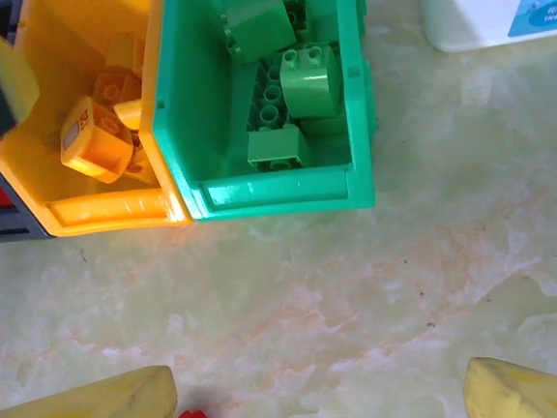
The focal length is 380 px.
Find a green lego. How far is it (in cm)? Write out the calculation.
Location: (310, 74)
Edges: (310, 46), (312, 117)
Span in the image = sqrt((312 - 310)^2 + (117 - 46)^2) = 71 px
True span: about 4.2 cm
Depth = focal length * true span / span in the image = 380 * 4.2 / 71 = 22.5 cm
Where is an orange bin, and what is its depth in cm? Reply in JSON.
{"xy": [65, 38], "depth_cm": 29.5}
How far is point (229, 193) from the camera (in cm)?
23.5
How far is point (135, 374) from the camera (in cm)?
8.4
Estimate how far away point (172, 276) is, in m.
0.283
